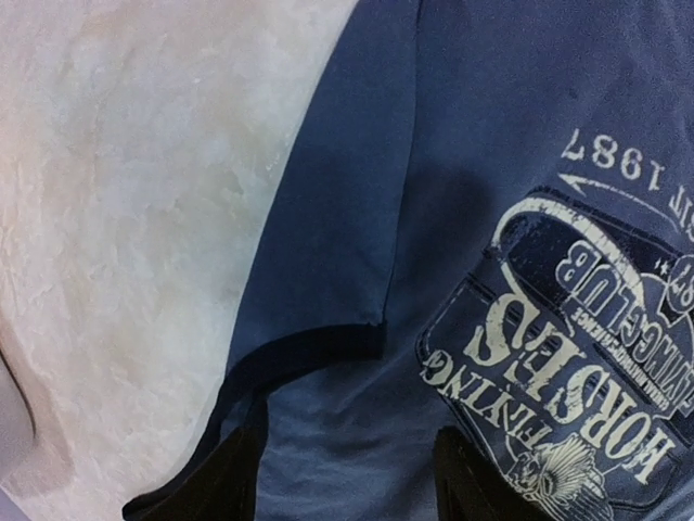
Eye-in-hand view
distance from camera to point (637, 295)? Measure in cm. Approx. 15.5 cm
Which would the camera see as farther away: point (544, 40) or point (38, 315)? Point (38, 315)
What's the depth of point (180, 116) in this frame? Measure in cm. Approx. 17.0 cm
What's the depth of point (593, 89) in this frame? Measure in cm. Approx. 14.1 cm
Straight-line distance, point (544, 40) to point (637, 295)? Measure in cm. Approx. 14.0 cm
